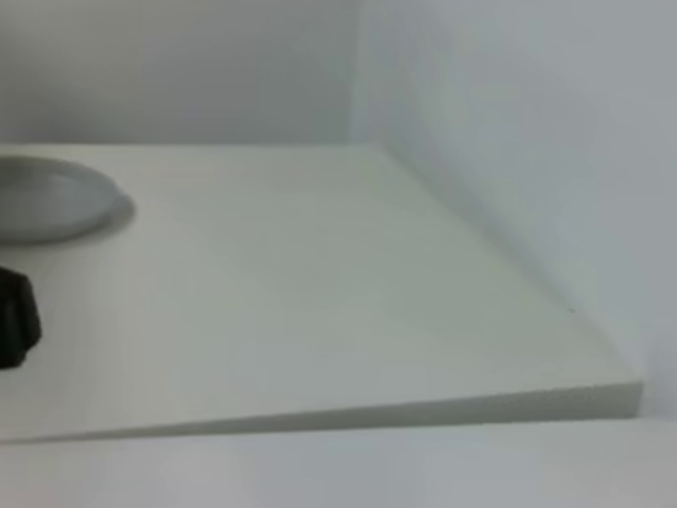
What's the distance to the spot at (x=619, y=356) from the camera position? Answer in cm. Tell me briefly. The spot at (x=619, y=356) lies at roughly 82.3 cm from the camera.
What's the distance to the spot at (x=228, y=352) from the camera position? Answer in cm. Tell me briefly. The spot at (x=228, y=352) lies at roughly 76.3 cm from the camera.
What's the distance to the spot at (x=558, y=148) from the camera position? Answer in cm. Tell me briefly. The spot at (x=558, y=148) lies at roughly 90.3 cm from the camera.
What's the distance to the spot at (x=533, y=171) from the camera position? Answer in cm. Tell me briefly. The spot at (x=533, y=171) lies at roughly 94.4 cm from the camera.
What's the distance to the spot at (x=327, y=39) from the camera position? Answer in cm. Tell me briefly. The spot at (x=327, y=39) lies at roughly 132.5 cm from the camera.
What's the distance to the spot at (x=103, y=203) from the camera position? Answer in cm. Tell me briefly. The spot at (x=103, y=203) lies at roughly 98.2 cm from the camera.
